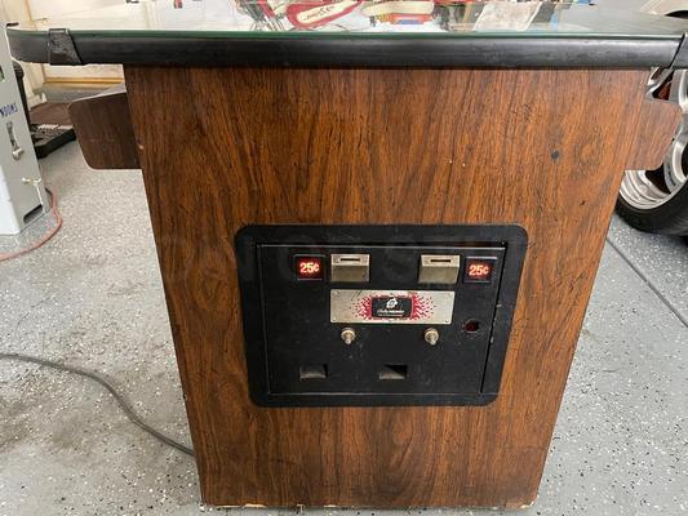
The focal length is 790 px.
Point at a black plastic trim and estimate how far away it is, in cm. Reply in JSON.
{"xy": [349, 48], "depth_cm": 95.5}
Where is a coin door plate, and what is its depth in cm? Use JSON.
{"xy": [374, 314], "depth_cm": 117.6}
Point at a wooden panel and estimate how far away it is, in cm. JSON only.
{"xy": [378, 179], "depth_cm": 107.2}
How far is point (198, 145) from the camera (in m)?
1.047
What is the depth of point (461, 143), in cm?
104.7
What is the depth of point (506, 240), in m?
1.119
